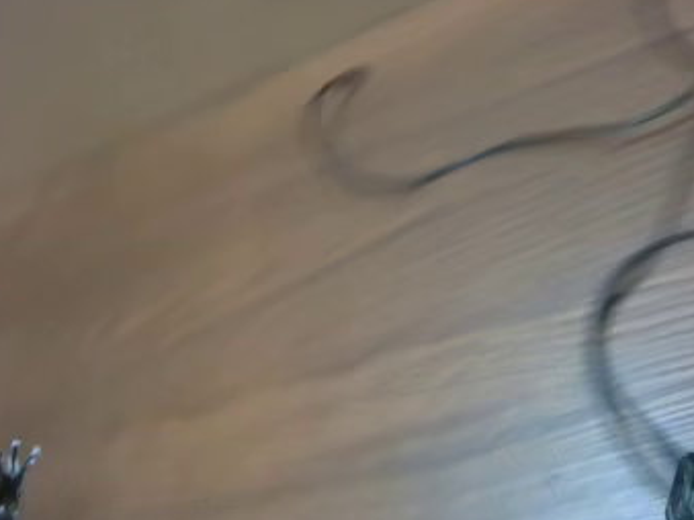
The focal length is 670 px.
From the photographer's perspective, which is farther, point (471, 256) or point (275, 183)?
point (275, 183)

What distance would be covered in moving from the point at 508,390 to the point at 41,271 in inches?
21.85

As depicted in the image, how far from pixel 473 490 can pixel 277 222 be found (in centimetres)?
30.8

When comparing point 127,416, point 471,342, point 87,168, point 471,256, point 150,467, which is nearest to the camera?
point 471,342

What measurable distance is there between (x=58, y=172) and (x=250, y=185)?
31.8 centimetres

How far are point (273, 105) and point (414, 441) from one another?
0.402 meters

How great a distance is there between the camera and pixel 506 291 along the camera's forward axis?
0.503 m

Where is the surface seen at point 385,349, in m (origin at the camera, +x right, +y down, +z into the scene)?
(0.031, 0.070, 0.526)

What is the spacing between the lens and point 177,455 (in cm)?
56.6

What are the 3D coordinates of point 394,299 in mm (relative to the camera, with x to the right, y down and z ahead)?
(38, 32, 541)

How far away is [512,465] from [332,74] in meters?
0.438

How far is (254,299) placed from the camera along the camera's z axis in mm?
605

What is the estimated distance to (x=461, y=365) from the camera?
492 millimetres

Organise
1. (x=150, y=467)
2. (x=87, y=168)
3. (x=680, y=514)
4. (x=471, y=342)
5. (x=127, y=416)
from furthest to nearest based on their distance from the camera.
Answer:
(x=87, y=168), (x=127, y=416), (x=150, y=467), (x=471, y=342), (x=680, y=514)

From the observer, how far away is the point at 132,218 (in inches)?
29.02

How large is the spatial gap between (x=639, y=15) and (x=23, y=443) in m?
0.694

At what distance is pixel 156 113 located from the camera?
78.3 cm

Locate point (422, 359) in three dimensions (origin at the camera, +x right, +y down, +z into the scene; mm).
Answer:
(58, 75, 507)

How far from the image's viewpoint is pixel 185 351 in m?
0.614

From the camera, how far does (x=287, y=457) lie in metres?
0.520

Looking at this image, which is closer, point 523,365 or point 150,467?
point 523,365

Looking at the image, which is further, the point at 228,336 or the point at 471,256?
the point at 228,336

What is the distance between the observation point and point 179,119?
78.2 cm
